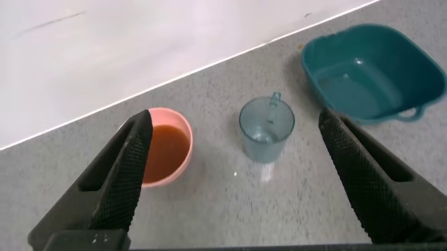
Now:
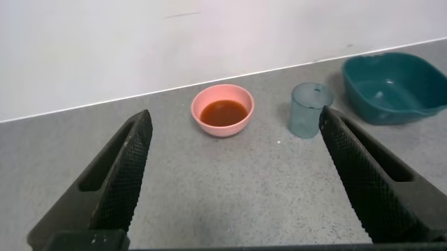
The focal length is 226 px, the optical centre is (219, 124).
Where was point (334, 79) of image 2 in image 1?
[292, 66]
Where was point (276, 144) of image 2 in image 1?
[233, 178]
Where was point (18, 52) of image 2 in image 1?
out of view
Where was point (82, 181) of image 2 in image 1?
on the gripper
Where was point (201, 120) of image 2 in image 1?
hidden
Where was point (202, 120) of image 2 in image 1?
hidden
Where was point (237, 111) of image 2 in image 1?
[175, 141]
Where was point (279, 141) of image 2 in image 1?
[235, 173]
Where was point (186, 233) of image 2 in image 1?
out of view
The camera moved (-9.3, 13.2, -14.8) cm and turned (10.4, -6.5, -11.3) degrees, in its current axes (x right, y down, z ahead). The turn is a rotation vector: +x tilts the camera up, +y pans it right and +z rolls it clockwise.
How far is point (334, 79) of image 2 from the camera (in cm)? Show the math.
Same point in image 1: (292, 66)
Lens distortion: small
Corrected for the turn = (292, 66) rotated by (-10.4, 6.5, 11.3) degrees = (326, 124)
Disparity in y = 124 - 79 = 45 px
Pixels from centre = 124 - 124 = 0 px
Depth = (focal length * move down - pixels from centre * move ahead) / disparity = (226 * 13.2 - 0 * (-14.8)) / 45 = (2983.2 - 0) / 45 = 2983.2 / 45 = 66.3 cm
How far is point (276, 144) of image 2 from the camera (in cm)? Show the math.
Same point in image 1: (233, 178)
Lens distortion: small
Corrected for the turn = (233, 178) rotated by (-10.4, 6.5, 11.3) degrees = (245, 229)
Disparity in y = 229 - 144 = 85 px
Pixels from centre = 229 - 124 = 105 px
Depth = (focal length * move down - pixels from centre * move ahead) / disparity = (226 * 13.2 - 105 * (-14.8)) / 85 = (2983.2 - (-1554)) / 85 = 4537.2 / 85 = 53.4 cm
